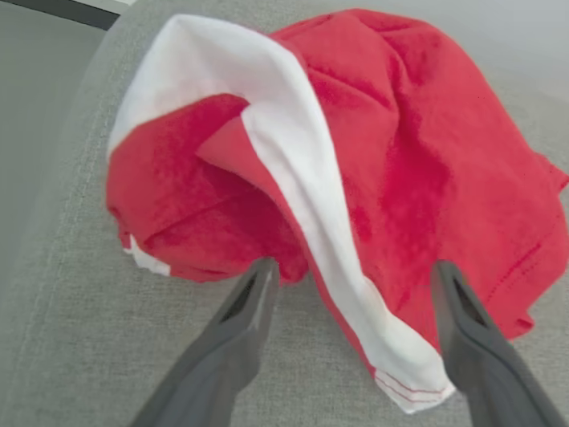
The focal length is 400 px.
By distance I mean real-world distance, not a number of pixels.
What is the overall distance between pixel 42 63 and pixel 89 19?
0.092m

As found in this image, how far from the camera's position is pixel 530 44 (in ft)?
1.534

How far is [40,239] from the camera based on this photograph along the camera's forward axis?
18.1cm

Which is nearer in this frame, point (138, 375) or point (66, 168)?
point (138, 375)

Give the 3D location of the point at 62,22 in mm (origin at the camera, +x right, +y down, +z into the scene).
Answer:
(-323, -281, 652)

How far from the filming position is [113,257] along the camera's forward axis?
0.181m

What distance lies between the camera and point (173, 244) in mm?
140

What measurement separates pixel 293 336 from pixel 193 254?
68mm

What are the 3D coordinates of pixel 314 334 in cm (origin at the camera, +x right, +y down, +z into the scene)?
(1.3, 5.7, 18.0)

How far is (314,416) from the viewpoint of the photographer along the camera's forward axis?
0.164 metres

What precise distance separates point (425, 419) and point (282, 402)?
65 millimetres

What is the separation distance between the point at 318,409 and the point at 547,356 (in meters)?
0.124

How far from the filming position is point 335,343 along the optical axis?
0.177 metres

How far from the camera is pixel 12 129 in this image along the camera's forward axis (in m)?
0.567

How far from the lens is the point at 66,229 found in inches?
7.17

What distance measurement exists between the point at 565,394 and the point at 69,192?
0.841 ft

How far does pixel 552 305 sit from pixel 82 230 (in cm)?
23.7

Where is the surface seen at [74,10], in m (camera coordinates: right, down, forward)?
(-0.282, -0.276, 0.600)

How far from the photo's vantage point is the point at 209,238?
0.465 ft
